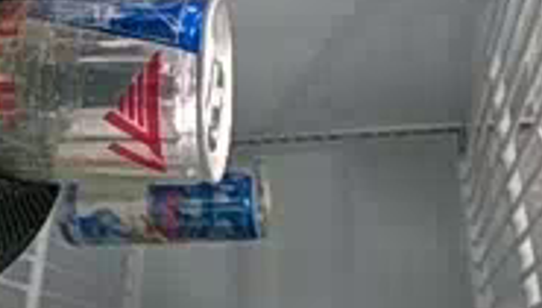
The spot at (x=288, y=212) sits 563 mm from the camera.
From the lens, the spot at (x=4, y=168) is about 151 mm away.
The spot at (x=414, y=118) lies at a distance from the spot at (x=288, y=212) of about 136 mm.
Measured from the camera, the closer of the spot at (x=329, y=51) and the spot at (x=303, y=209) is the spot at (x=329, y=51).
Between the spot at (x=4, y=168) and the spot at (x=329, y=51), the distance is 287 mm.
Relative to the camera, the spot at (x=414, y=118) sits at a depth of 516 mm.
